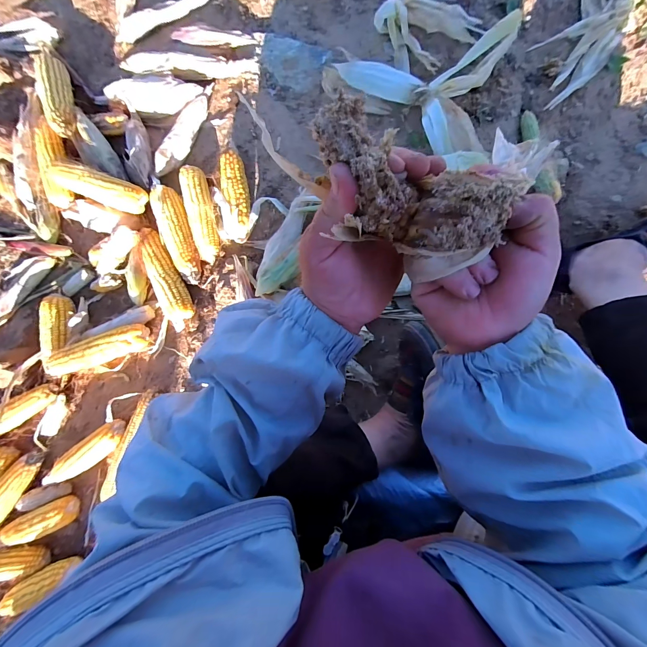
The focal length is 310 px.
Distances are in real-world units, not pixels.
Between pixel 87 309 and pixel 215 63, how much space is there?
1.749 ft

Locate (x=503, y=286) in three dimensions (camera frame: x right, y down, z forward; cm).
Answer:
(10.9, -2.2, 18.8)

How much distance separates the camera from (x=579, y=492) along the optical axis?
192mm

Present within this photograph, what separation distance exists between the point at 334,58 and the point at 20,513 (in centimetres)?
100.3

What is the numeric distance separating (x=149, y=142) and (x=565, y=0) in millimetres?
839

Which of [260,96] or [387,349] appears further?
[260,96]

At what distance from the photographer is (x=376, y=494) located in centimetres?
46.9

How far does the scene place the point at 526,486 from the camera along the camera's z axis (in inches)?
7.85

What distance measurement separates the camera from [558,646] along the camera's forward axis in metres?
0.14

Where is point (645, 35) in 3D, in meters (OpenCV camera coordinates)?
(0.600, -0.537, 0.577)

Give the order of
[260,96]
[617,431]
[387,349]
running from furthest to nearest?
[260,96]
[387,349]
[617,431]

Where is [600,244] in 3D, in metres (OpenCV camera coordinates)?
(0.430, -0.124, 0.481)

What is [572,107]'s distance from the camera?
57.3cm

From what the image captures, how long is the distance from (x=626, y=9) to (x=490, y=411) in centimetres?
82.4

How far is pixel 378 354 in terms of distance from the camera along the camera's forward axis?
0.54 meters

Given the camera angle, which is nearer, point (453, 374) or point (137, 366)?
point (453, 374)

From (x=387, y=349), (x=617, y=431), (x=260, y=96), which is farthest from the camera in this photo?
(x=260, y=96)

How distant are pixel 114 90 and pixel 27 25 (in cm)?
31.8

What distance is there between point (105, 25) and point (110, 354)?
2.378 feet

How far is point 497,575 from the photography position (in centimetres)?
18.8

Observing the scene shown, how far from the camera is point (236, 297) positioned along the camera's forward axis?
21.13 inches

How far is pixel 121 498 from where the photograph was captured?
0.20 meters

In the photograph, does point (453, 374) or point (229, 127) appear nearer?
point (453, 374)
